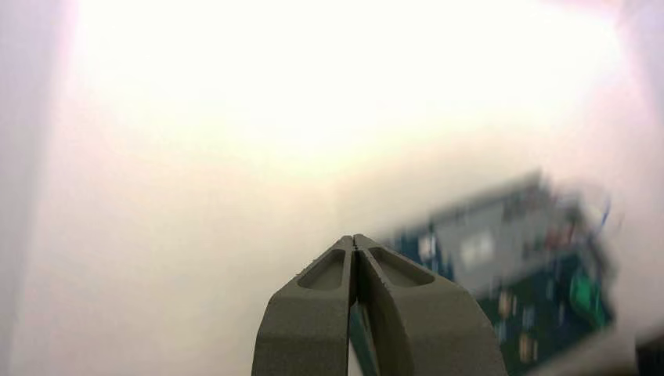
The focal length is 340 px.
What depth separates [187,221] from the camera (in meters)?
0.438

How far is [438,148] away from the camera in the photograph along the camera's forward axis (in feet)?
1.764

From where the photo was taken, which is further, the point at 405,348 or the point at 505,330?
the point at 505,330

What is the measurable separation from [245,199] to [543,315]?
40.7 centimetres

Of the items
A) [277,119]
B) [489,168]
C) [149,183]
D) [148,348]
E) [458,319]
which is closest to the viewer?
[458,319]

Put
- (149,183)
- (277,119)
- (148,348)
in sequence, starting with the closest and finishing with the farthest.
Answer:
1. (148,348)
2. (149,183)
3. (277,119)

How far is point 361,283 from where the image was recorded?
125mm

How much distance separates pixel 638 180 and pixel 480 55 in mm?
369

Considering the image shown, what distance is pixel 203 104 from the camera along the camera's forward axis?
47.5 cm

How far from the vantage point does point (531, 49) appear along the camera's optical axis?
624 mm

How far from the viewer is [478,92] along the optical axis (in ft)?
1.895

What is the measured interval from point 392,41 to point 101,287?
1.800 feet

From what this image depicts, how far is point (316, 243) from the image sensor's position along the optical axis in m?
0.466

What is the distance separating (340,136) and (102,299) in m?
0.370

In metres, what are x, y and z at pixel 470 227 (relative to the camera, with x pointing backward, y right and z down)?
(-0.423, 0.175, 0.046)

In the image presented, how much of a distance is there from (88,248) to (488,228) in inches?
19.47

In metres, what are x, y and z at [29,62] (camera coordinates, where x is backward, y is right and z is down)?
(-0.433, -0.389, -0.166)

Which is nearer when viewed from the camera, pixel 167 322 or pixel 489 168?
pixel 167 322

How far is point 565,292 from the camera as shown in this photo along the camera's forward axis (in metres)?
0.429

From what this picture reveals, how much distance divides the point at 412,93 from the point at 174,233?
41.1 cm

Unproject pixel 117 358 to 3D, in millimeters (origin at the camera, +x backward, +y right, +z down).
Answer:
(-390, -249, 195)

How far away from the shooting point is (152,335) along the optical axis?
402 millimetres
